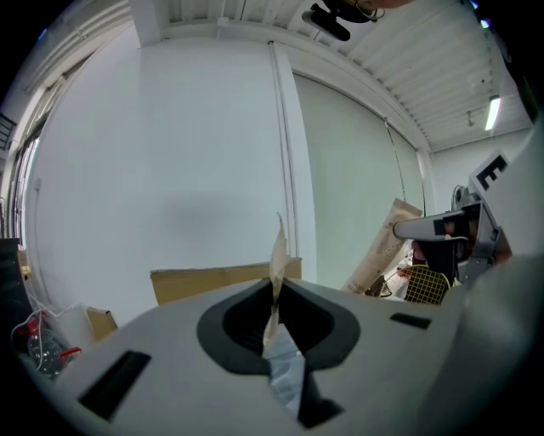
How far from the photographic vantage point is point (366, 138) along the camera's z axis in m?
1.016

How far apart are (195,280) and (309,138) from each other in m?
1.012

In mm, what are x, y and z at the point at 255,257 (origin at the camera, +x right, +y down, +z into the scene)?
(-68, 158, 493)

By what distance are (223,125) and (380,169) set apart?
1.447 m

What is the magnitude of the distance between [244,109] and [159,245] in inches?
27.40

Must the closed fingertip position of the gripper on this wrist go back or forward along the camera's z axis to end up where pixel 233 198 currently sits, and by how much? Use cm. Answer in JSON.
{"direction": "forward", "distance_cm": 36.8}

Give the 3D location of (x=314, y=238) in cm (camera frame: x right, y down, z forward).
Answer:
(18.8, 9.4, 54.8)

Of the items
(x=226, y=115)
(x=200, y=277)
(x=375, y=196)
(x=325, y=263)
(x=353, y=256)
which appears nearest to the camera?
(x=200, y=277)

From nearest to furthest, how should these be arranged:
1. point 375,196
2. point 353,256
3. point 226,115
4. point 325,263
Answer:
point 226,115 → point 325,263 → point 353,256 → point 375,196

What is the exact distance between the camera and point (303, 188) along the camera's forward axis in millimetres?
542

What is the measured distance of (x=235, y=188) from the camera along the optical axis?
0.482m

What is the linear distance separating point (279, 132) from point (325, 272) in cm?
85.6

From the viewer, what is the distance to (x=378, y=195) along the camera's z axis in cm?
99.8

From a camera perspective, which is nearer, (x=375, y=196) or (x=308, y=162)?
(x=308, y=162)

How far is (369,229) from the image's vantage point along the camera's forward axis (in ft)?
3.039

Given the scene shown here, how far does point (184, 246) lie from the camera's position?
41.4 cm

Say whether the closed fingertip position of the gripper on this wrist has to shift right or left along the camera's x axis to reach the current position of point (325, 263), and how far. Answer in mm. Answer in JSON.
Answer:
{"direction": "right", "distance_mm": 336}

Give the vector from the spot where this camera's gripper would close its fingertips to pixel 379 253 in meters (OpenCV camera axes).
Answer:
(0.165, 0.004, 0.058)

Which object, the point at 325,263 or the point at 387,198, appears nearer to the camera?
the point at 325,263

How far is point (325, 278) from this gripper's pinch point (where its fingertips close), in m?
0.817

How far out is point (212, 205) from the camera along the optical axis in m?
0.453

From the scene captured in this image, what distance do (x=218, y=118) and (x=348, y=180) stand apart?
3.029ft

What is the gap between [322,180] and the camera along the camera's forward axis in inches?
30.77

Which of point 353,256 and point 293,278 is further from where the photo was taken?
point 353,256

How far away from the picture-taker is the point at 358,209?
2.899 ft

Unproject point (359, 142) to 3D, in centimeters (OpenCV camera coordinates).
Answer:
(82.1, -70.8, 96.4)

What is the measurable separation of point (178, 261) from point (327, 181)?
911 millimetres
